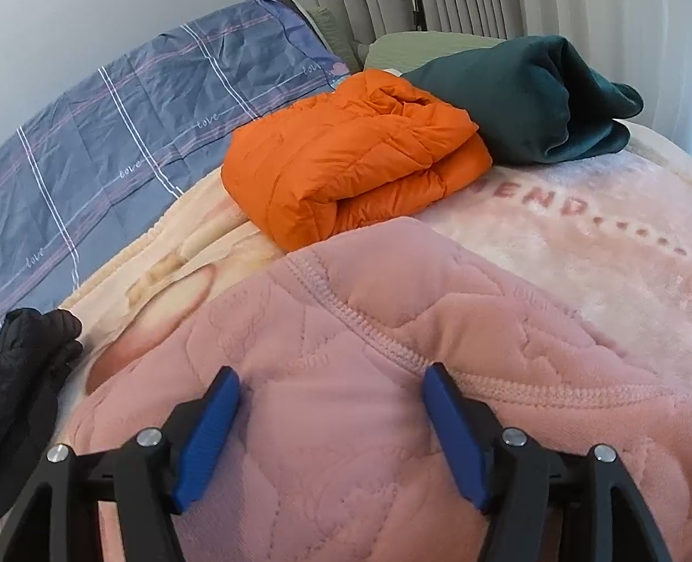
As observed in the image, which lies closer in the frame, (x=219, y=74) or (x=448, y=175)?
(x=448, y=175)

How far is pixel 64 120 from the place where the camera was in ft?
2.065

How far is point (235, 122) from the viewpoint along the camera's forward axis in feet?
2.741

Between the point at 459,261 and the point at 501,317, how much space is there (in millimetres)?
34

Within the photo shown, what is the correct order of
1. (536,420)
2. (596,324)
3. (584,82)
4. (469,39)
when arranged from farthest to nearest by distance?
(469,39) → (584,82) → (596,324) → (536,420)

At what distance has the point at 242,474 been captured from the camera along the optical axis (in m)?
0.094

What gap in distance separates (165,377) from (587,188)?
0.371 metres

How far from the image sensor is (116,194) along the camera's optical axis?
700 mm

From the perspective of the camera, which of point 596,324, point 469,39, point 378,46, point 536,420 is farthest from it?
point 378,46

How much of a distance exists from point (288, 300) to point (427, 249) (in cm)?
6.3

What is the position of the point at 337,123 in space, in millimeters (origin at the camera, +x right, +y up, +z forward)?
(-7, 152, 301)

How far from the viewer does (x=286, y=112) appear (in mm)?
432

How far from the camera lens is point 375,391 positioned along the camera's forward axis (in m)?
0.110

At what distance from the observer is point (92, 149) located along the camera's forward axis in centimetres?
68.1

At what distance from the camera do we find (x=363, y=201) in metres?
0.282

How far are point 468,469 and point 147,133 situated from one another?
39.29 inches

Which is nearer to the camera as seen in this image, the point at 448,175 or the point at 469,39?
the point at 448,175

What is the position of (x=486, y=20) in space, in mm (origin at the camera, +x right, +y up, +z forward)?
(450, 809, 746)

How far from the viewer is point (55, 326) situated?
0.285 m

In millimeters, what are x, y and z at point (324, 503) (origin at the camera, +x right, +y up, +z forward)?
(-6, -67, 86)

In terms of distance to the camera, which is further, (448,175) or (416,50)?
(416,50)

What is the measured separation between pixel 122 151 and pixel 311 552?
97.8cm

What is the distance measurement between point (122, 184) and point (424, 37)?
978 mm
